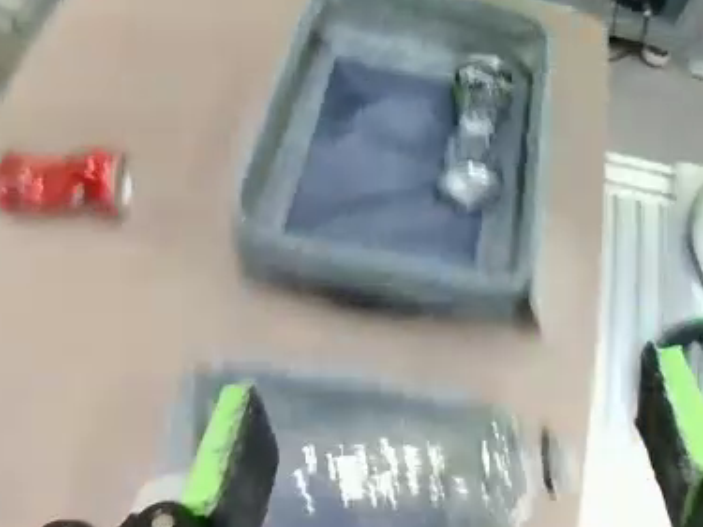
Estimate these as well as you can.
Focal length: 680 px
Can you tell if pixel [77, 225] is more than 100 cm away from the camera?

No.

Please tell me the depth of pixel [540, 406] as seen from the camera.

About 51.1 cm.

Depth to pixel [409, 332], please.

About 53.0 cm.

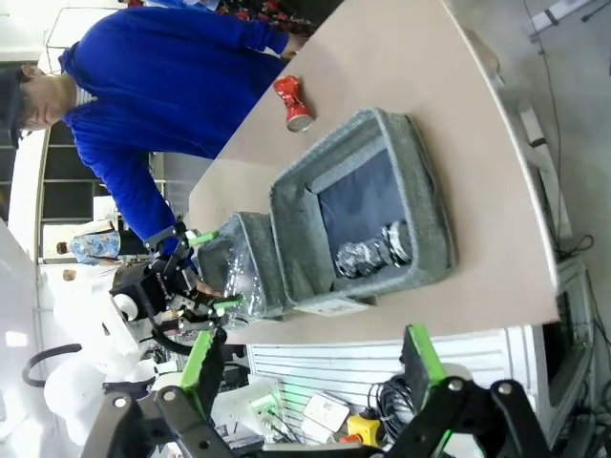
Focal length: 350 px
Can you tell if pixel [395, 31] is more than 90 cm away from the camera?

No.

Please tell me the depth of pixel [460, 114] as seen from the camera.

About 38.9 cm.

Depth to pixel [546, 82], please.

About 97.9 cm.

